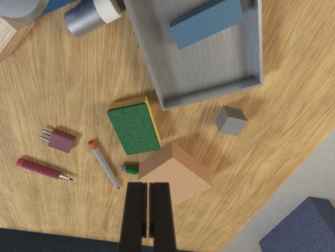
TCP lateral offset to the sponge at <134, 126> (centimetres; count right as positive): -2.5
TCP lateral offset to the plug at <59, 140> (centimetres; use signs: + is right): -16.5
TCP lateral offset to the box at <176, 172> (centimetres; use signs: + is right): 4.8
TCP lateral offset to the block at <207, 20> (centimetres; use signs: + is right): 6.8
